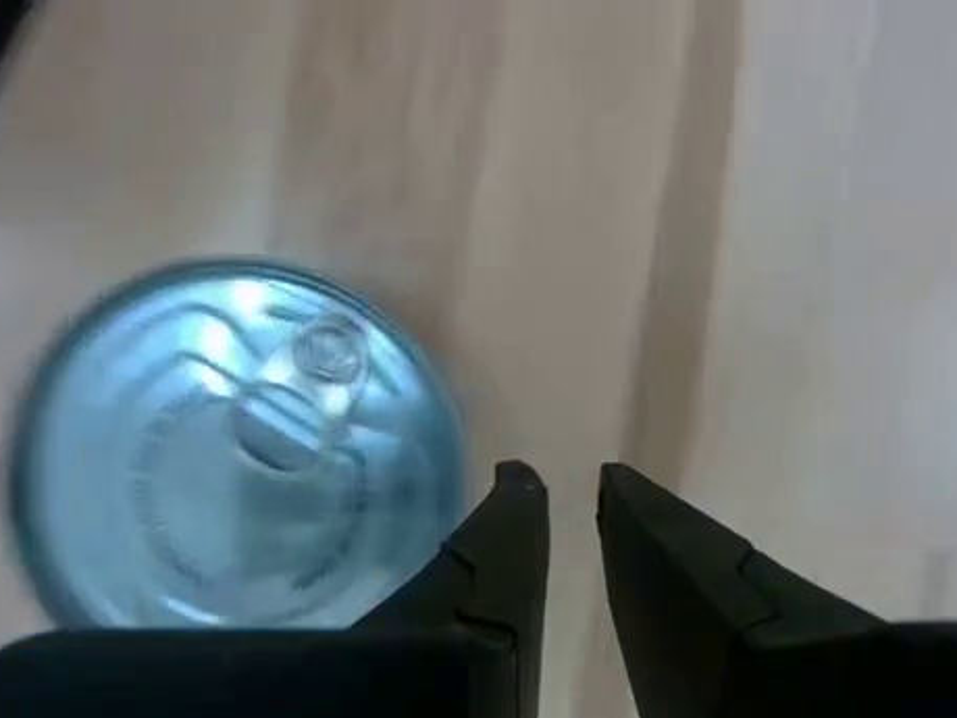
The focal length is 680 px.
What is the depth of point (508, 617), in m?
0.061
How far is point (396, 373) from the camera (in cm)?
14.3
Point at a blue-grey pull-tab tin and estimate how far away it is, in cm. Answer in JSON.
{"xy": [238, 450], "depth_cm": 14.0}
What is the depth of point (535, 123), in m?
0.151
